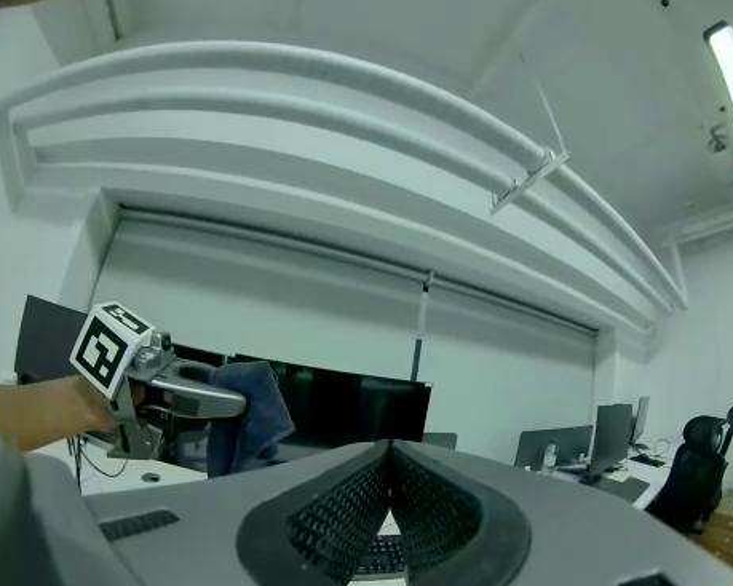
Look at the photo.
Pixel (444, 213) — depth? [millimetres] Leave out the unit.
1135
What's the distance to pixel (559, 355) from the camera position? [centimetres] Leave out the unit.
143.4
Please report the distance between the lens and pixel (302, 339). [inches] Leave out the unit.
43.2
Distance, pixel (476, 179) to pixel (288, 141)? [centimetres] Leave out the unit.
81.1
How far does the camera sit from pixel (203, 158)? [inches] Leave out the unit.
38.4
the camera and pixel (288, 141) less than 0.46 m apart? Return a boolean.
false
